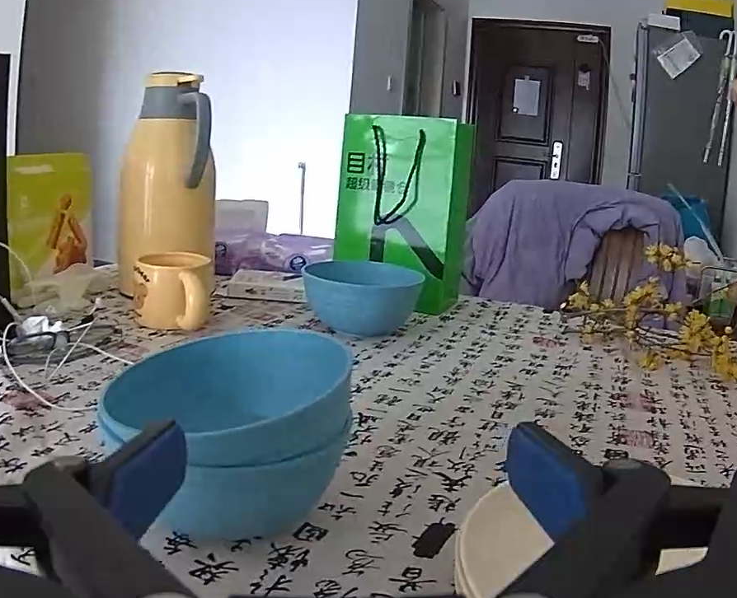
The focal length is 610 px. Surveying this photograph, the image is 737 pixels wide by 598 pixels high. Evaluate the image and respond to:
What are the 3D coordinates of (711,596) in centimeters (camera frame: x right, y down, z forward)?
(3.8, 3.3, 5.4)

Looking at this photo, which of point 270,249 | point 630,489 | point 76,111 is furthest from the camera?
point 76,111

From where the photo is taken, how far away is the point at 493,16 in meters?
4.747

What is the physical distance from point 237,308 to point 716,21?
10.467 feet

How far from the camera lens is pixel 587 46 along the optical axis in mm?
4519

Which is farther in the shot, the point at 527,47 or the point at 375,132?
the point at 527,47

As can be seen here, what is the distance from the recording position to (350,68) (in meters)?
3.001

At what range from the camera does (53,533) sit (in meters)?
0.067

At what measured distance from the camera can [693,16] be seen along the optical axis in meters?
2.769

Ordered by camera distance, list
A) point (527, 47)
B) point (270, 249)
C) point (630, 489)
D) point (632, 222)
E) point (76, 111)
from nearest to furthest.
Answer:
point (630, 489) < point (270, 249) < point (632, 222) < point (76, 111) < point (527, 47)

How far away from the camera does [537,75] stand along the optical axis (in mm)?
4758

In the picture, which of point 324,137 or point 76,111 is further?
point 76,111

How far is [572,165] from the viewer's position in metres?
4.796

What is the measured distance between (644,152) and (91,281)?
117.91 inches

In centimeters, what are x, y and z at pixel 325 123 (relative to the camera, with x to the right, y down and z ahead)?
(-22.4, -91.5, 311.7)

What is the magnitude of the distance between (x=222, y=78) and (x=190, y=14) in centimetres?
51.0

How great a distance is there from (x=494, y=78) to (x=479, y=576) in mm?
5133

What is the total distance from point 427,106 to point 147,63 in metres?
2.030

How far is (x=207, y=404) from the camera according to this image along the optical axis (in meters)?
0.400

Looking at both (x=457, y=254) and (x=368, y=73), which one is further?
(x=368, y=73)

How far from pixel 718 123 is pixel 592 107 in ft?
6.492

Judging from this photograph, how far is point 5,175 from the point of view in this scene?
0.633 meters

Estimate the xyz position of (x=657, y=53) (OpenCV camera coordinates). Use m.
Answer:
(1.549, -1.293, 2.823)
